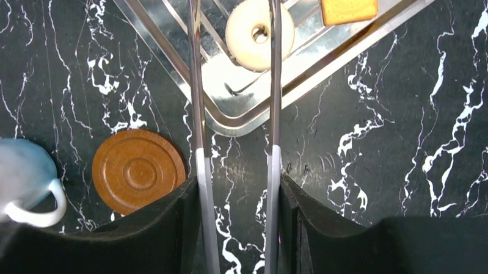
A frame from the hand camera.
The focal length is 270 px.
Which way do you tap the donut at column 248, row 25, right or left in this view, to close the gap between it and the mug at column 25, row 170? -> left
If you rotated this photo by 180 degrees, would the donut at column 248, row 25 be the higher of the two, compared with the mug at column 25, row 170? -> no
Which side of the image, left or right, is nearer to the mug at column 25, row 170? -> left
If y increases upward from the bottom of the image, is the y of the mug at column 25, row 170 minus the y of the donut at column 248, row 25 positive or negative? -> negative
